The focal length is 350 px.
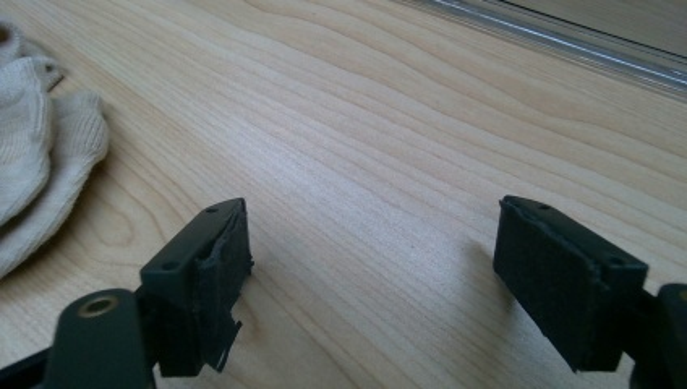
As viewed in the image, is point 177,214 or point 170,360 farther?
point 177,214

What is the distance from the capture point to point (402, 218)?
11.2 cm

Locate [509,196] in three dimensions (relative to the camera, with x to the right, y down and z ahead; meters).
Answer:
(0.041, 0.001, 0.087)

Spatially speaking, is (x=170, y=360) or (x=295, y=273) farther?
(x=295, y=273)

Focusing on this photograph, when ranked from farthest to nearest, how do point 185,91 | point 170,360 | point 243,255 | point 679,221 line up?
point 185,91 > point 679,221 > point 243,255 > point 170,360

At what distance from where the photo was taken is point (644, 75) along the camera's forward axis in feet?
0.467

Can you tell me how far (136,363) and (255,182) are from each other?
77 millimetres

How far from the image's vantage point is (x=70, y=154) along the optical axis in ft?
0.365

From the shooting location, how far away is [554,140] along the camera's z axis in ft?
0.419

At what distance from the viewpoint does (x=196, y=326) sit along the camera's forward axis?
0.064 meters

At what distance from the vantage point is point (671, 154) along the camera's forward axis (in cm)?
12.4

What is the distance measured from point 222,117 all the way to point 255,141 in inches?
0.70

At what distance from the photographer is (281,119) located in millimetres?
132

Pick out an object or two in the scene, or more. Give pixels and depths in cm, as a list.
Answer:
- lid [569,39]: 15.1 cm
- sock [36,154]: 10.5 cm

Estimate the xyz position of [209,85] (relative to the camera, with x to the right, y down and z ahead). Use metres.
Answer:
(-0.053, -0.044, 0.141)

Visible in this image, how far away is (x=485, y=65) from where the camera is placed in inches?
5.75

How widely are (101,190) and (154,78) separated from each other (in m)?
0.053

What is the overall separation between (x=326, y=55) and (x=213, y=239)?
10.5 cm
